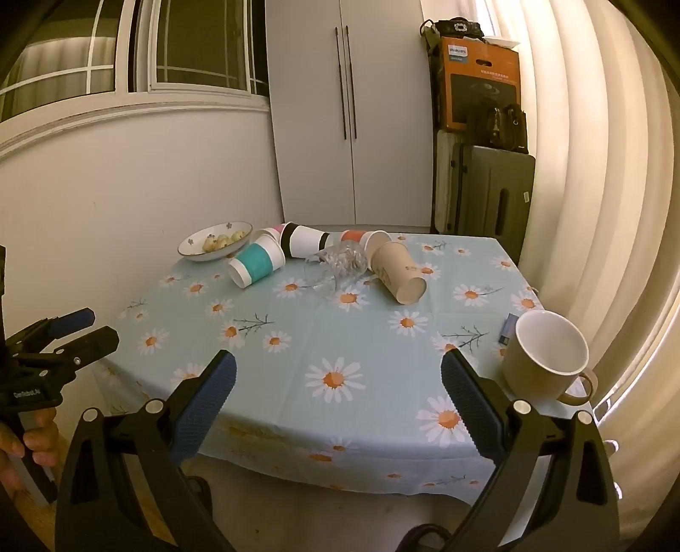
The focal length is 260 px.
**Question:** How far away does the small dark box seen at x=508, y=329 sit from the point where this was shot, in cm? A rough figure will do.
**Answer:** Roughly 30 centimeters.

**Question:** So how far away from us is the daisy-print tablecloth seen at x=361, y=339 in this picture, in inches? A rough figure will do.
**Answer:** Roughly 13 inches.

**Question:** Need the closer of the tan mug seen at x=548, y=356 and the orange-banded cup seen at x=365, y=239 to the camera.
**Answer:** The tan mug.

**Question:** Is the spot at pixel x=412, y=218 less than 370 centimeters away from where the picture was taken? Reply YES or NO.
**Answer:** YES.

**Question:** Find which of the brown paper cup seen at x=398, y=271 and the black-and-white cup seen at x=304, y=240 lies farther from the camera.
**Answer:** The black-and-white cup.

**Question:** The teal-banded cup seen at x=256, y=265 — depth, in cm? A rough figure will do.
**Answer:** Roughly 44 centimeters.

